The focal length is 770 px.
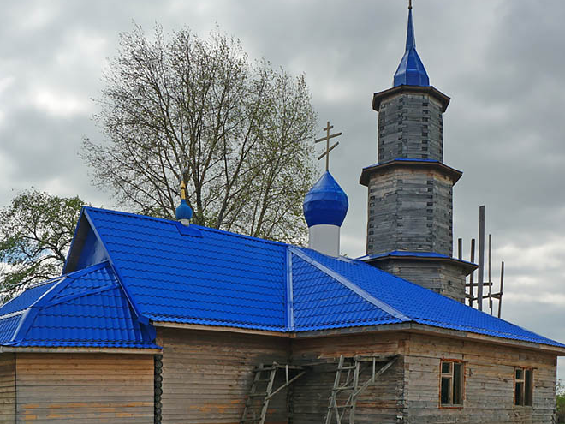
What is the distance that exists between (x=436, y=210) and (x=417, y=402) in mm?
10964

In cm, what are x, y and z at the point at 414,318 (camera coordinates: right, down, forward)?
(292, 235, 1721)

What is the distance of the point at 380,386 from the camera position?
1742 centimetres

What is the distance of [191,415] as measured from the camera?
16885 mm

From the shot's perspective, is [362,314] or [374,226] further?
[374,226]

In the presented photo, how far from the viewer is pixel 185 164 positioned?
102 feet

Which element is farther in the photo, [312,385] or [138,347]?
[312,385]

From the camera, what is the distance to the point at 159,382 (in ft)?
53.5

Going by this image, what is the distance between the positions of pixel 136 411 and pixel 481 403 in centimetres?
899

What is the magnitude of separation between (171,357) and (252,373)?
253 centimetres

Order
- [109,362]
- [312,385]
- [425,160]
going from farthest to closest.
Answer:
[425,160], [312,385], [109,362]

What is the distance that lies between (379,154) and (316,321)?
1079cm

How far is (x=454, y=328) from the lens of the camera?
18.2 meters

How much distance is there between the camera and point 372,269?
2427cm

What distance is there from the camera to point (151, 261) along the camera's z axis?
60.0 feet

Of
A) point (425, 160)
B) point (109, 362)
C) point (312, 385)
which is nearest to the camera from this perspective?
point (109, 362)

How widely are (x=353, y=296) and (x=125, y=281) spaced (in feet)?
18.3

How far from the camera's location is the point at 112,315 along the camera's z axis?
53.4 feet

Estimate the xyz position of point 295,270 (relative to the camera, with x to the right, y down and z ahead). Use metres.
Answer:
(0.37, 1.63, 21.58)

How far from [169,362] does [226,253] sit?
4735 millimetres

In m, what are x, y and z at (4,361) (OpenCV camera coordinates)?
(-5.58, 3.01, 15.08)

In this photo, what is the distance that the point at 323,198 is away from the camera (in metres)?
24.3

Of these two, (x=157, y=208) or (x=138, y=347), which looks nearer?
(x=138, y=347)
